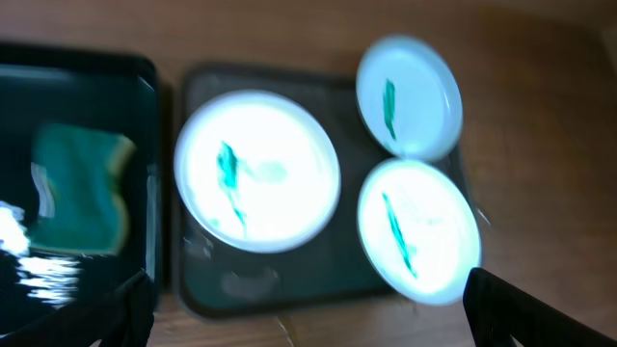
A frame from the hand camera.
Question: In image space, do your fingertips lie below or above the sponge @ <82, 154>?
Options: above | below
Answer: below

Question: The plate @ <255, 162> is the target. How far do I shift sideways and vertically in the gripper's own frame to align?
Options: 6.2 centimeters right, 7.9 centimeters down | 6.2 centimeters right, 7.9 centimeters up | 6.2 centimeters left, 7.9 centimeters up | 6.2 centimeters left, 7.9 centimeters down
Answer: 6.2 centimeters left, 7.9 centimeters down

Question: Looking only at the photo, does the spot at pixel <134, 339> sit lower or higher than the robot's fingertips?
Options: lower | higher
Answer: lower

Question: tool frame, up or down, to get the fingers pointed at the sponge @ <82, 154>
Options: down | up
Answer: down

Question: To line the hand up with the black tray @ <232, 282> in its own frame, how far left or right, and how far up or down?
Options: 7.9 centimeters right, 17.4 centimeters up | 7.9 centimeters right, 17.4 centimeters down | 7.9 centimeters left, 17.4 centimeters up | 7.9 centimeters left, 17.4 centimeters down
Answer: 7.9 centimeters left, 17.4 centimeters down

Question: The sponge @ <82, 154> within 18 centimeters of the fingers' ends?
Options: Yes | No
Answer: No

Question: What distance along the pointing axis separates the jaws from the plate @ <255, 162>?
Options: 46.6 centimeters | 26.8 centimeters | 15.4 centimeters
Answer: 26.8 centimeters

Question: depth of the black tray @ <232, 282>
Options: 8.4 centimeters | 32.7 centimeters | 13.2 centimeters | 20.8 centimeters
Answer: 32.7 centimeters

